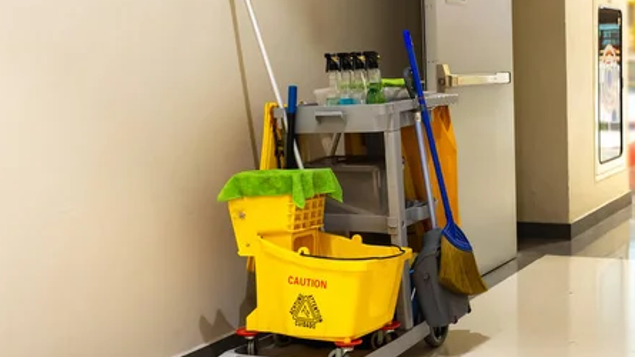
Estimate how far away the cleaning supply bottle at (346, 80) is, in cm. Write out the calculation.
Edges: (346, 52), (349, 102)
Real size: about 17.6 cm
Size in pixels = sqrt((349 - 346)^2 + (102 - 52)^2) = 50 px
Focal length: about 920 px
Depth = focal length * real size / size in pixels = 920 * 17.6 / 50 = 323.8 cm
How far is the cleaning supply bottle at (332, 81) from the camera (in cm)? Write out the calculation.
Edges: (332, 53), (335, 103)
Real size: about 18.0 cm
Size in pixels = sqrt((335 - 332)^2 + (103 - 53)^2) = 50 px
Depth = focal length * real size / size in pixels = 920 * 18.0 / 50 = 331.2 cm
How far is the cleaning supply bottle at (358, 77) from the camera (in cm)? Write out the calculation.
Edges: (358, 52), (360, 103)
Real size: about 17.9 cm
Size in pixels = sqrt((360 - 358)^2 + (103 - 52)^2) = 51 px
Depth = focal length * real size / size in pixels = 920 * 17.9 / 51 = 322.9 cm
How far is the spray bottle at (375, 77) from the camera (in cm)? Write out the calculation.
Edges: (373, 51), (375, 103)
Real size: about 18.2 cm
Size in pixels = sqrt((375 - 373)^2 + (103 - 51)^2) = 52 px
Depth = focal length * real size / size in pixels = 920 * 18.2 / 52 = 322.0 cm
